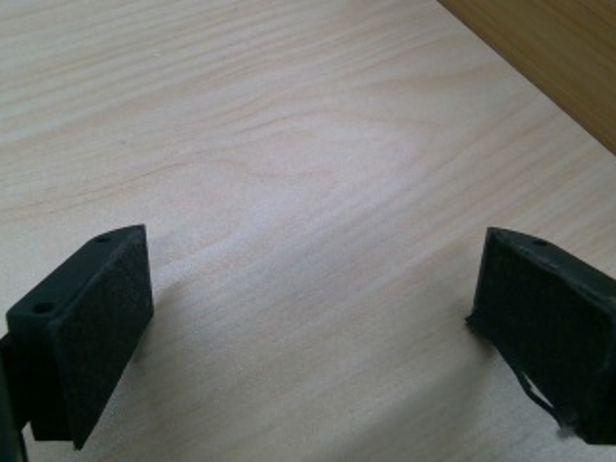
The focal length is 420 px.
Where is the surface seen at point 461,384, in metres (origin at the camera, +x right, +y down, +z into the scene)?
(0.034, 0.034, 0.096)

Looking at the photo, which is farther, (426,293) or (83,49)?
(83,49)

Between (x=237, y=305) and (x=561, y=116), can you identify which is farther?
(x=561, y=116)

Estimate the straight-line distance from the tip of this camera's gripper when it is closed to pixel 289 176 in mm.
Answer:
25

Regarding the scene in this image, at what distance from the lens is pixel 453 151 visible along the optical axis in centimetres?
12.8

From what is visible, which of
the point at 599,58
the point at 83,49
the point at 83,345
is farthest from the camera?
the point at 83,49

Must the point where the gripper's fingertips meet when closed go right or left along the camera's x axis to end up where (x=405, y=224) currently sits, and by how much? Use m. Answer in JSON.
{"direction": "right", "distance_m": 0.024}

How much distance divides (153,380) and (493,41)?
0.152 metres

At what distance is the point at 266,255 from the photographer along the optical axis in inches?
4.27

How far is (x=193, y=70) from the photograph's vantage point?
0.459ft

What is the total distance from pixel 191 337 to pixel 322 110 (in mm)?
80

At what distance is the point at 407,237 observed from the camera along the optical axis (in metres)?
0.113

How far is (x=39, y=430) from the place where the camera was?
6.1 centimetres

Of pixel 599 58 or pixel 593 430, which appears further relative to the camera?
pixel 599 58

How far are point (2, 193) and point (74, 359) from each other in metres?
0.080

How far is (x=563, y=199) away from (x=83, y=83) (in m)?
0.153

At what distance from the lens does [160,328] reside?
0.098 metres

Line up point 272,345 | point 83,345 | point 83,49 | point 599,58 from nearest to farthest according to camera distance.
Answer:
point 83,345 → point 272,345 → point 599,58 → point 83,49

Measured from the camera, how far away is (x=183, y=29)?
150 millimetres

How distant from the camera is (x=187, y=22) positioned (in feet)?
0.499

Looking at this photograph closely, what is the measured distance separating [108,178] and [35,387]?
73mm

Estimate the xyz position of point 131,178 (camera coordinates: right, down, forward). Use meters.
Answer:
(-0.051, -0.015, 0.118)

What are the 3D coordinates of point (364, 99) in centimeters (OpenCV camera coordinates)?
(1.8, -4.3, 13.7)

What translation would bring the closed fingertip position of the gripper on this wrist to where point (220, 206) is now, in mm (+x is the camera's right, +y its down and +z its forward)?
(-26, -14, 1)

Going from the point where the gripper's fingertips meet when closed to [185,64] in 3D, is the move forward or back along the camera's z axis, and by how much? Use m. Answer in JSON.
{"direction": "forward", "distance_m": 0.027}

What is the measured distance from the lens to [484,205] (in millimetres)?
119

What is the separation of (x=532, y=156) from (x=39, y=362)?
13.3 centimetres
